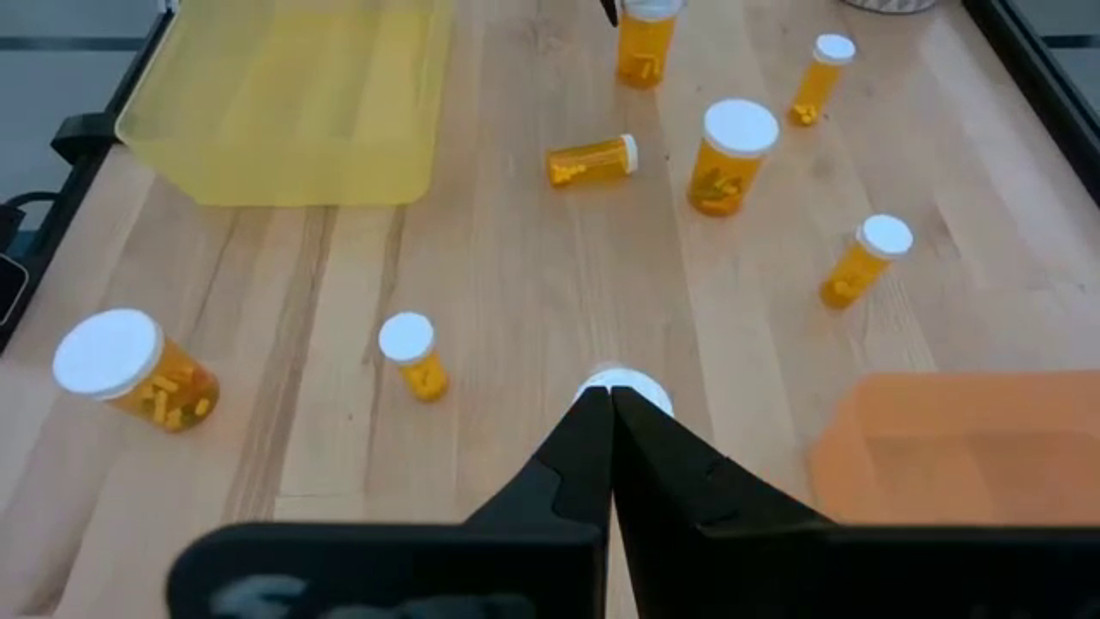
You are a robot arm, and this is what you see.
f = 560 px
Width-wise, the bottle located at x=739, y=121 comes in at 4 cm.
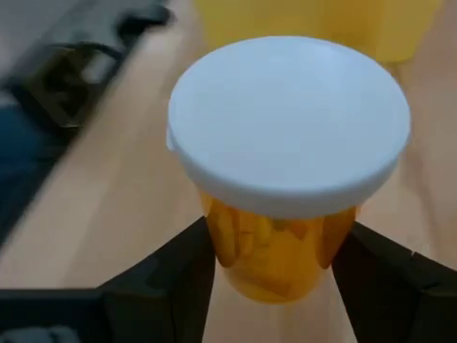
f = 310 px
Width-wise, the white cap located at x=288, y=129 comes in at 4 cm.
